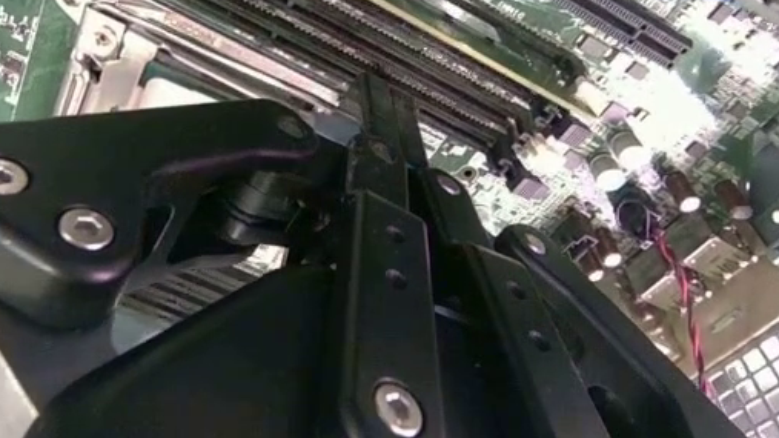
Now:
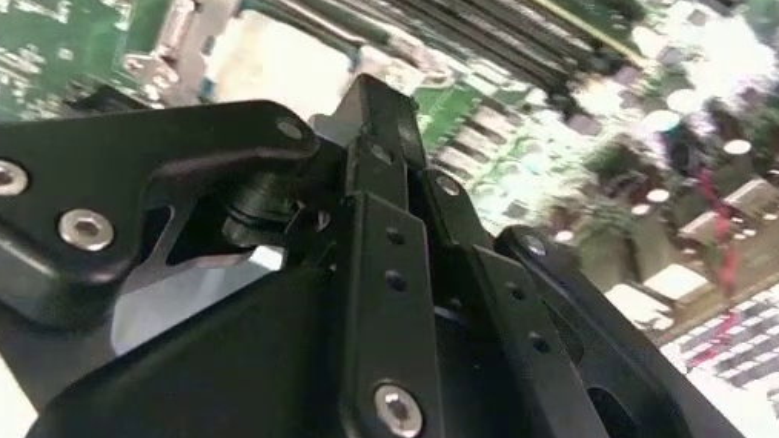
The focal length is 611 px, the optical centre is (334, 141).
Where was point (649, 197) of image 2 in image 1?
[603, 262]
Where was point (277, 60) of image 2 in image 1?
hidden
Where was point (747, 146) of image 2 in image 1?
[697, 203]
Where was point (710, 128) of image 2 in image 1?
[659, 185]
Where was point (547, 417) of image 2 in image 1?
on the gripper
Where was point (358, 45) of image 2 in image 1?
hidden
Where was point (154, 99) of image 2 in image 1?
hidden
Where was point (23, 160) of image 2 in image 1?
on the gripper
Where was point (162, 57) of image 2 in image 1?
hidden
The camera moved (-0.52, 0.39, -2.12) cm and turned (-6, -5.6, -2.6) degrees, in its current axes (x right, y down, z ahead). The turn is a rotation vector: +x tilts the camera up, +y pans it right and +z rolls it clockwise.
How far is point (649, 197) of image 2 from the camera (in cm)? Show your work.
In image 1: (603, 262)
Lens distortion: small
Corrected for the turn = (603, 262) rotated by (6, 5.6, 2.6) degrees = (668, 215)
Shift in x = 668 − 649 = 19 px
Pixels from centre = 668 − 334 = 334 px
Depth = (focal length × move right − pixels from centre × move ahead) / shift = (611 × (-0.52) − 334 × (-2.12)) / 19 = (-317.72 − (-708.08)) / 19 = 390.36 / 19 = 20.5 cm
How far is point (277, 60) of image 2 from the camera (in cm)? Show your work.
In image 1: hidden, so can't triangulate
Depth by eye ≈ 20.4 cm
